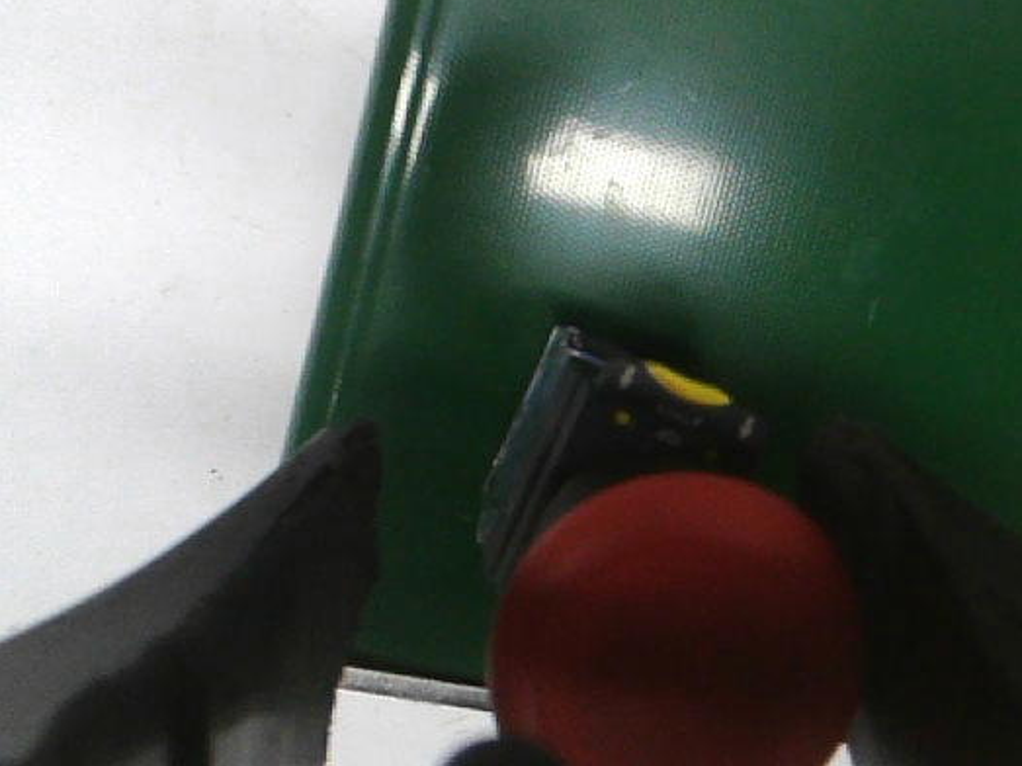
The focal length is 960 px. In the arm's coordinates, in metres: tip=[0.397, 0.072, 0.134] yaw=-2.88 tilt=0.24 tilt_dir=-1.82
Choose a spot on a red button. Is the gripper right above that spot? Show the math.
Red button: pixel (677, 639)
Spot straight below the gripper: (590, 546)
Error right in the image ≈ 0.006 m
Error up in the image ≈ -0.001 m
Image right, in the arm's axes = (cos(yaw), sin(yaw)) = (cos(-2.88), sin(-2.88)) = (-0.966, -0.259)
Image up, in the arm's axes = (-sin(yaw), cos(yaw)) = (0.259, -0.966)
Move = error right × image right + error up × image up = 0.006 × (-0.966, -0.259) + (-0.001) × (0.259, -0.966) = (-0.006, -0.001) m
Goal = tip + move = (0.397, 0.072) + (-0.006, -0.001) = (0.391, 0.071) m
Distance to move = √((-0.006)² + (-0.001)²) = 0.006 m
Lined up (within 0.02 m)? 0.006 < 0.02, so yes
